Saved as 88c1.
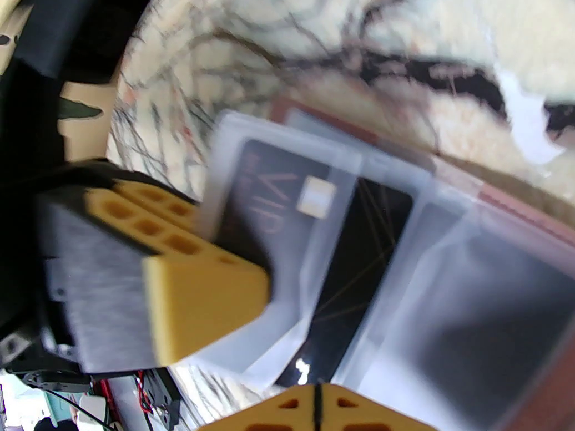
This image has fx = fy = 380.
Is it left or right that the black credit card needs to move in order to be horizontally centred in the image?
left

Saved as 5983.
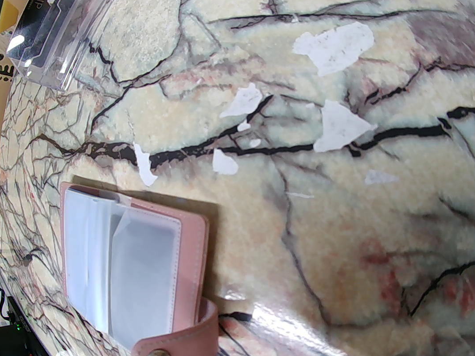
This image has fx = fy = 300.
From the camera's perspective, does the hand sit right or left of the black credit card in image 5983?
right

